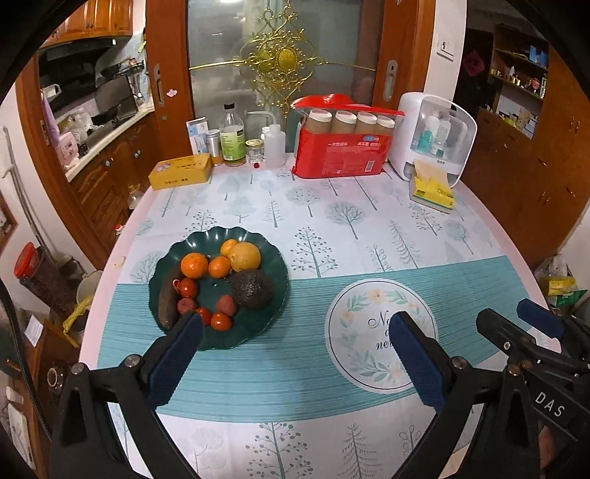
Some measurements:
For the dark avocado at (250, 285), the width is 60 millimeters.
Measured point to point, the dark avocado at (250, 285) and the yellow tissue pack at (429, 185) are 537 millimeters apart.
The depth of the dark avocado at (250, 285) is 309 millimeters.
